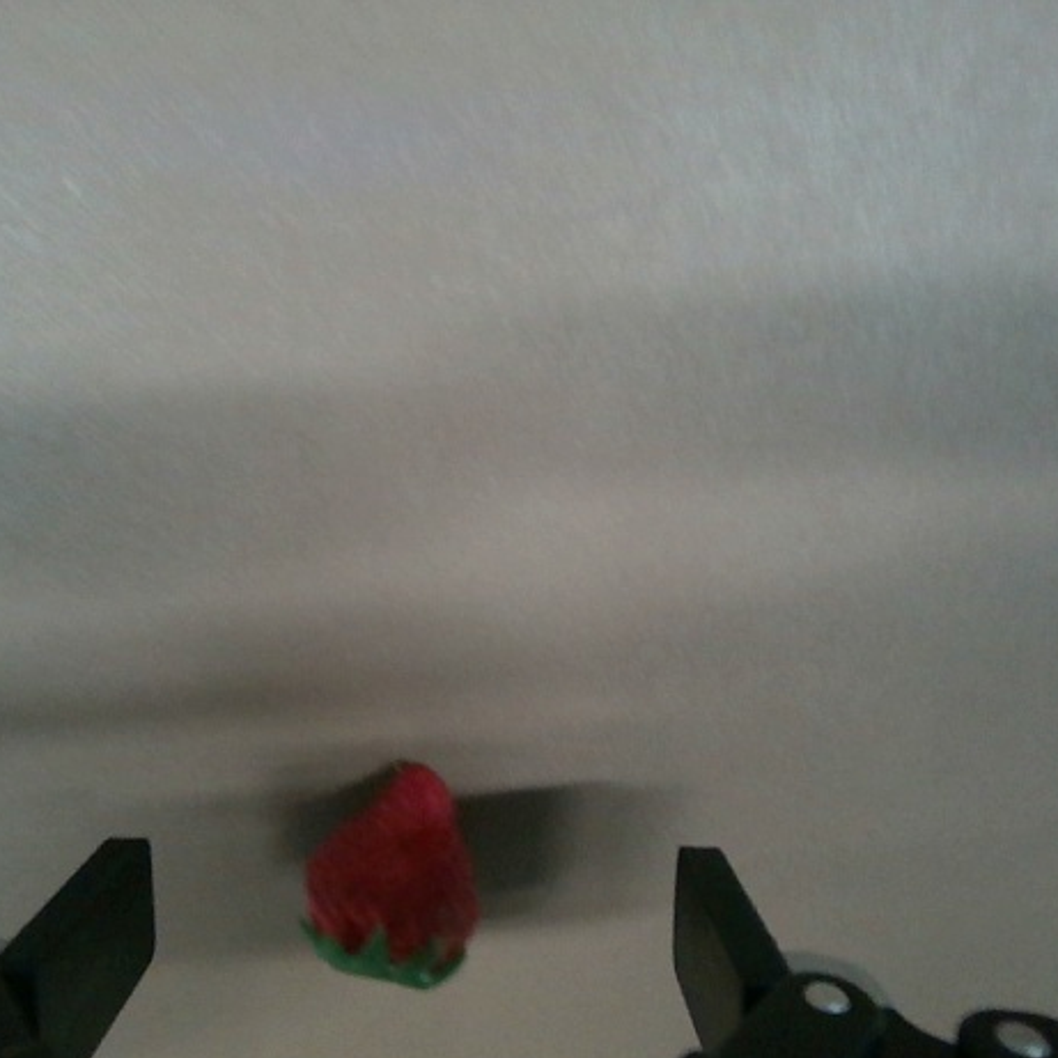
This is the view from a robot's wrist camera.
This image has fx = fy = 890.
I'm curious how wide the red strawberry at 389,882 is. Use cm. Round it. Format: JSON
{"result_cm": 3}
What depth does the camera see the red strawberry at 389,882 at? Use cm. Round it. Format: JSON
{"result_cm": 15}
